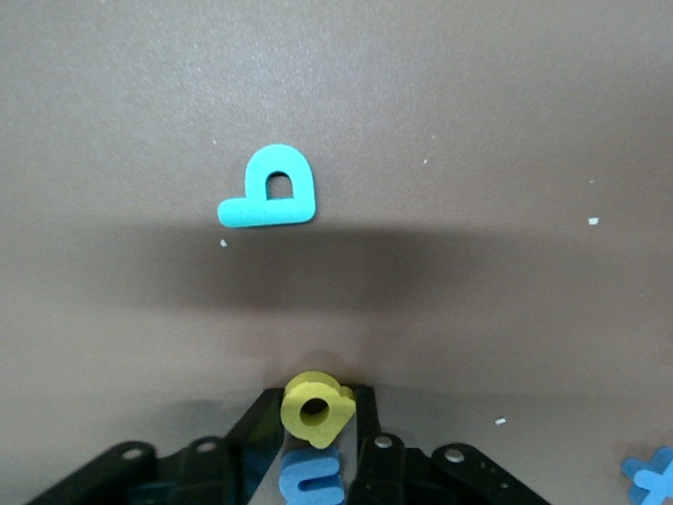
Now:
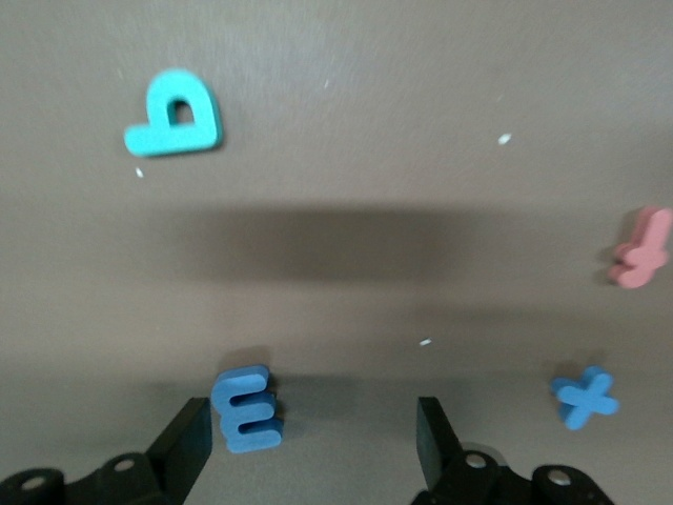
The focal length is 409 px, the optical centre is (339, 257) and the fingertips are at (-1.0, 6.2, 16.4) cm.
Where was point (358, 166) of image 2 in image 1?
[448, 240]
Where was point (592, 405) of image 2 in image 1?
[667, 490]
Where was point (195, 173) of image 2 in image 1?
[282, 243]
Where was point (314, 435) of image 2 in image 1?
out of view
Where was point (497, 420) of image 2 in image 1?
[567, 501]
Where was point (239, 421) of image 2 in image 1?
[300, 476]
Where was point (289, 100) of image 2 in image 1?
[385, 175]
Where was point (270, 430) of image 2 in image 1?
[332, 487]
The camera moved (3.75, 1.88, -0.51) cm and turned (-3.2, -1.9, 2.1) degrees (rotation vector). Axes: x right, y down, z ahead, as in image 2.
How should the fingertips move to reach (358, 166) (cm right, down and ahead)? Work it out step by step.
Match in image 1: (448, 240)
Lens distortion: small
Without the rotation = (448, 240) rotated by (3.2, 1.9, -2.1) degrees = (462, 212)
Disparity in x = 462 - 358 = 104 px
Pixels from centre = 462 - 339 = 123 px
Depth = (focal length * move right - pixels from centre * move ahead) / disparity = (409 * 3.75 - 123 * (-0.51)) / 104 = (1533.75 - (-62.73)) / 104 = 1596.48 / 104 = 15.4 cm
Right of the camera = (x - centre x) * depth / focal length = (358 - 339) * 15.4 / 409 = 0.7 cm
Down from the camera = (y - centre y) * depth / focal length = (166 - 257) * 15.4 / 409 = -3.4 cm
Offset = (right, down, depth) - fingertips = (0.7, -3.4, 15.4) - (-1.0, 6.2, 16.4) = (1.7, -9.6, -1.0) cm
Between the fingers? no
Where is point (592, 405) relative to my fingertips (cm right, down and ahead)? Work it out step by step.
Match in image 1: (667, 490)
Lens distortion: small
Without the rotation = (667, 490) rotated by (3.2, 1.9, -2.1) degrees = (688, 454)
Disparity in x = 688 - 592 = 96 px
Pixels from centre = 688 - 339 = 349 px
Depth = (focal length * move right - pixels from centre * move ahead) / disparity = (409 * 3.75 - 349 * (-0.51)) / 96 = (1533.75 - (-177.99)) / 96 = 1711.74 / 96 = 17.8 cm
Right of the camera = (x - centre x) * depth / focal length = (592 - 339) * 17.8 / 409 = 11.0 cm
Down from the camera = (y - centre y) * depth / focal length = (405 - 257) * 17.8 / 409 = 6.4 cm
Offset = (right, down, depth) - fingertips = (11.0, 6.4, 17.8) - (-1.0, 6.2, 16.4) = (12.0, 0.2, 1.4) cm
Between the fingers? no
